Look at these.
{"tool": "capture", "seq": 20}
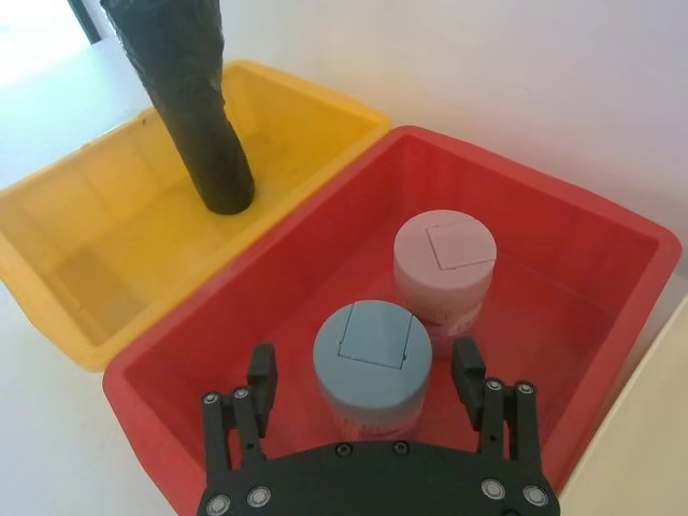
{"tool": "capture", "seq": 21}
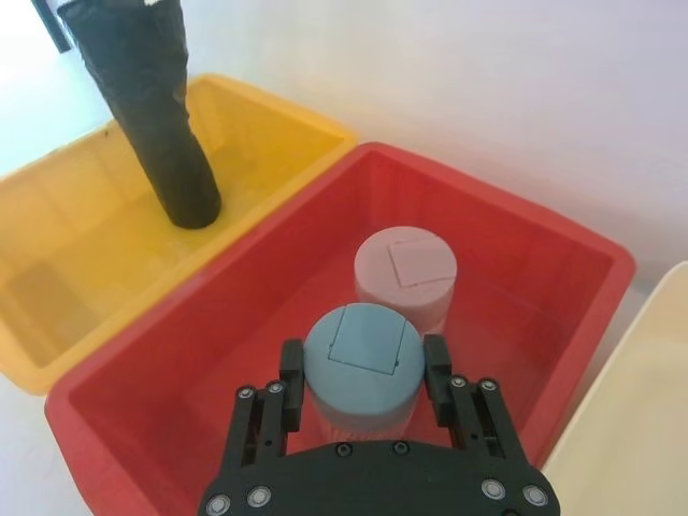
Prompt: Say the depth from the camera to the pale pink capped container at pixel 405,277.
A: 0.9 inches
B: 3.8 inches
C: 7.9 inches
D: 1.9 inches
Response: C

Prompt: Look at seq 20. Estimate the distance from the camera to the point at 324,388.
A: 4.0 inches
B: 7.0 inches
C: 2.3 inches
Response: B

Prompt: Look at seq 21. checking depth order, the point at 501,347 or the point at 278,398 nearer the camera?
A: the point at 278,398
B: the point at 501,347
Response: A

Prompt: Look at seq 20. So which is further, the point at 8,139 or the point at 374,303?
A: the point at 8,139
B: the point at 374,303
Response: A

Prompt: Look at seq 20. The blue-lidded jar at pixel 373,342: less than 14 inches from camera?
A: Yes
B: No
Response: A

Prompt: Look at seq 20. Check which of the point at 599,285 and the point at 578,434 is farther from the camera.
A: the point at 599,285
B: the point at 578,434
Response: A

